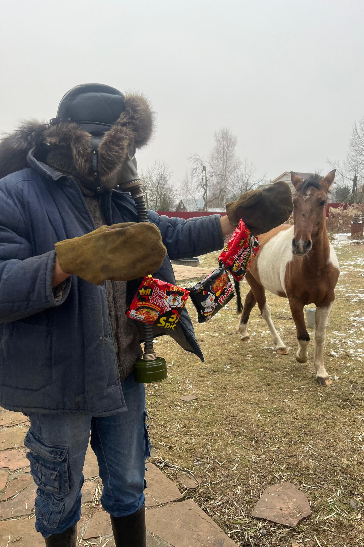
What's the z-distance of the suede mitten @ (112, 253) from the camera? Report lengths in centimetres. Answer in JSON.
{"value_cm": 113.1}

How far is the spot at (57, 279) from where the picture was taken? Report lengths in centimetres. Answer in JSON.
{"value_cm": 114.1}

Can you tell how far the spot at (104, 250) is from the camera? Report lengths in centimetres. Answer in JSON.
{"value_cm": 112.5}

Of the brown and white horse and the spot at (126, 466), is the latter farther from the camera? Answer in JSON.
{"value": false}

How far do you reckon the spot at (57, 279) is from the suede mitten @ (112, 253)? Report lengths in centimetres. Answer in JSON.
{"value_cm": 16.0}

How much distance separates the camera from the spot at (5, 371)? Report lengths in centimetres. Answer in JSON.
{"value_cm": 122.0}

Kindly provide the distance between the spot at (104, 250) and the brown and white horse @ (297, 269). Report lengths in centimetres. Answer in JSON.
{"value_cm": 220.1}

